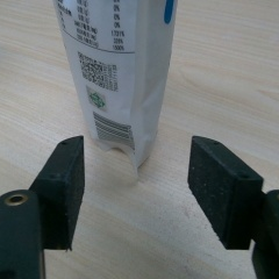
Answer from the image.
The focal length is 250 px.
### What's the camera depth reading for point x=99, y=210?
15.1 centimeters.

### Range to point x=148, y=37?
9.6 centimeters.

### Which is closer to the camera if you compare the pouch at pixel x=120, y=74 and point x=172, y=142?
The pouch at pixel x=120, y=74.

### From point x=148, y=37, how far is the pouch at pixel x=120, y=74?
2.0 centimeters.

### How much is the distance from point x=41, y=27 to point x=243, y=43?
21.6 centimeters.

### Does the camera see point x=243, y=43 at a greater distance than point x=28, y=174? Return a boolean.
True

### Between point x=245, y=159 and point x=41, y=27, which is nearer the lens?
Point x=245, y=159.

